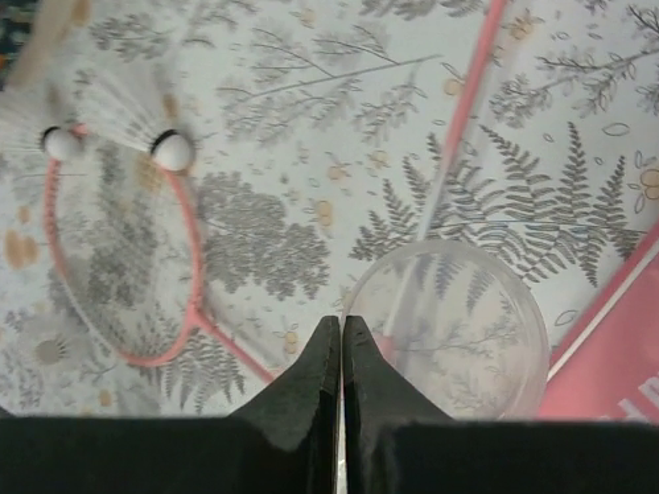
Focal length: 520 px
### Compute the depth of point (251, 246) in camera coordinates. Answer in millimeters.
374 mm

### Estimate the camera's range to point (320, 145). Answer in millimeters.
328 mm

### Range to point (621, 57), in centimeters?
22.5 cm

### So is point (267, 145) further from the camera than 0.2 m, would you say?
yes

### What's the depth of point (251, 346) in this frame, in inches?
15.3 in

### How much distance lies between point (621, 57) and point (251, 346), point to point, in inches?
11.6 in

